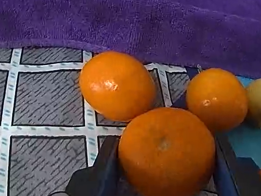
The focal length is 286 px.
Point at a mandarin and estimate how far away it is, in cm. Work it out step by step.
Pixel: (166, 154)
Opposite edges: (118, 155), (215, 155)
Size in the image = 215 - 118 = 97 px
Actual size ~ 3.7 cm
Distance = focal length * actual size / size in the image = 286 * 3.7 / 97 = 10.9 cm
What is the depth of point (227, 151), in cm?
10.3
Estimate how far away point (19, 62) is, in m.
0.144
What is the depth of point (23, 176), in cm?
10.7
